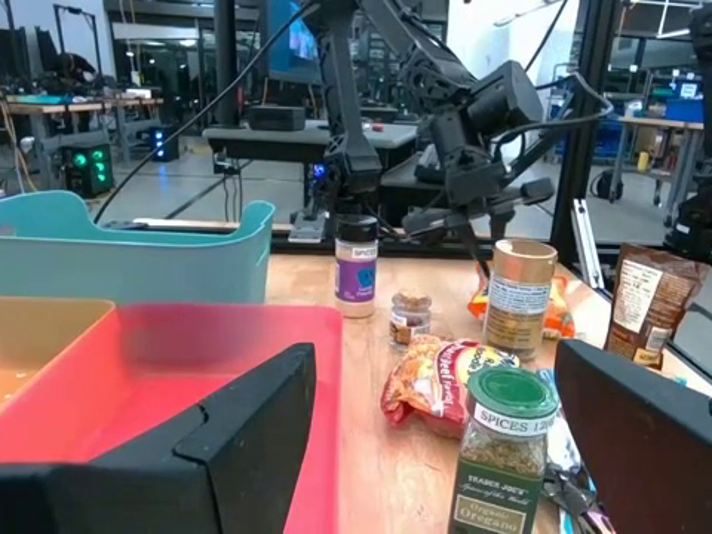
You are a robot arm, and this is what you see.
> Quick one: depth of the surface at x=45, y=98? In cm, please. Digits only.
411.2
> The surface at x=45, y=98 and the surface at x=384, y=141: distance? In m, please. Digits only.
4.126
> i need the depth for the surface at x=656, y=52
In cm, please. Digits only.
429.1
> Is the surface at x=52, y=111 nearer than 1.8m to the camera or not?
No.
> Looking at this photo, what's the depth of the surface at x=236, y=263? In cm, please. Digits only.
42.3
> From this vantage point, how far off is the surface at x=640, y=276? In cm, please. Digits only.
30.0
